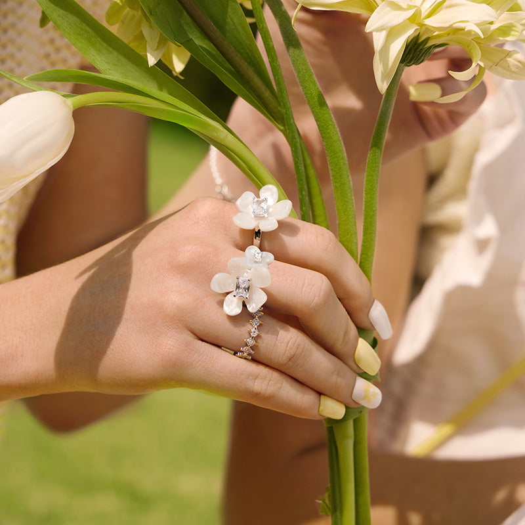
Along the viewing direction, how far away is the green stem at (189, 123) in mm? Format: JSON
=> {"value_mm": 335}
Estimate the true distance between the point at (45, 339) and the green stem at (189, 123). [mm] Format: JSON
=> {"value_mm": 123}
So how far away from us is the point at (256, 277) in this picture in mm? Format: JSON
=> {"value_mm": 336}
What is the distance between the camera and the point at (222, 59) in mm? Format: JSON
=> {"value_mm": 356}
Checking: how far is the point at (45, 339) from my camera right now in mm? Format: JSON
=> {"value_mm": 390}
